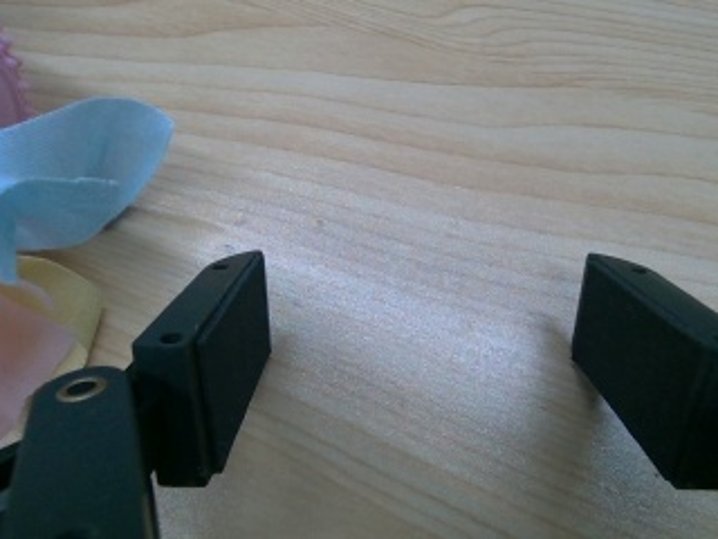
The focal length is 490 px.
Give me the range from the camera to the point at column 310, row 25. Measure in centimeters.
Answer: 15.8
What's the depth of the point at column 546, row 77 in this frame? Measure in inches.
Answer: 5.6
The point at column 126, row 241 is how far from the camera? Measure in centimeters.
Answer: 12.0
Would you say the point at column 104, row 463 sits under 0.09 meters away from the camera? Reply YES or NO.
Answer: YES.
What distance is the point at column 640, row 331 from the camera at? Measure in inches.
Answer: 2.8
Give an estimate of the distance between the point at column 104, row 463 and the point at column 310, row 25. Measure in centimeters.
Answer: 14.6
